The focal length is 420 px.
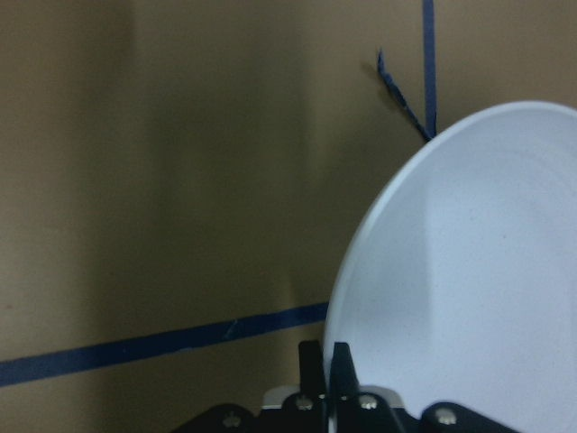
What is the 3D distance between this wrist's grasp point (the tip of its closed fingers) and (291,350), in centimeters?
6.4

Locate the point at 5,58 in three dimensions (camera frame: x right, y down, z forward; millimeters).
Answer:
(-112, -63, 163)

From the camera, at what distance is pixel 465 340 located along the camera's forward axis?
0.184 meters

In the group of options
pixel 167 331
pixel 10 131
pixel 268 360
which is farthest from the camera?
pixel 268 360

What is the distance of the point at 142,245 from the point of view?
187 millimetres

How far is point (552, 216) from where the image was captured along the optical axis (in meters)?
0.182

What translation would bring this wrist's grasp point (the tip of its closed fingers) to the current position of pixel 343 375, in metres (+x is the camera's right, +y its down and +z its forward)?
(0.004, -0.008, -0.029)

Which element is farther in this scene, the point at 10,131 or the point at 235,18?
the point at 235,18

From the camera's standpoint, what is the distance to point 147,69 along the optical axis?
18.7cm

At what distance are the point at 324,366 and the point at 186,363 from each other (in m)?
0.083

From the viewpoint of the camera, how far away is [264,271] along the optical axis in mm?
214

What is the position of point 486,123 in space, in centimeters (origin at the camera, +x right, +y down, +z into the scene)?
(7.5, -3.6, 15.9)

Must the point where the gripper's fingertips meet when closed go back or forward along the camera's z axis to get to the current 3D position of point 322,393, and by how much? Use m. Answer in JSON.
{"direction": "back", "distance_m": 0.038}

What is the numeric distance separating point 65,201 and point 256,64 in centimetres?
11.1

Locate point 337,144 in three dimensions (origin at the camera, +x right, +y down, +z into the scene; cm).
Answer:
(2.6, -4.1, 23.4)

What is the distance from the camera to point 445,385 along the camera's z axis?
0.601 ft

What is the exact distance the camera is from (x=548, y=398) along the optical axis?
0.196 metres

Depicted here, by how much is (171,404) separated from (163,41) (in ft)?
0.547

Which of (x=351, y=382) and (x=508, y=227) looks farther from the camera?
(x=508, y=227)

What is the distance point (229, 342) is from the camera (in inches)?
8.13

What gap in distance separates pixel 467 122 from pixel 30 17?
17.7 centimetres

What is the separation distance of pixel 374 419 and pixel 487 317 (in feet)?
0.336

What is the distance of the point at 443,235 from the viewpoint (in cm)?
17.1

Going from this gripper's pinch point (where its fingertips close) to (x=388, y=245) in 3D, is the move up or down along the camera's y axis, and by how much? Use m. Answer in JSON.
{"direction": "up", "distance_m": 0.047}

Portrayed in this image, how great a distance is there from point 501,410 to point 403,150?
0.486 feet

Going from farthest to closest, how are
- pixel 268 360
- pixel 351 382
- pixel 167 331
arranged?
pixel 268 360 → pixel 167 331 → pixel 351 382
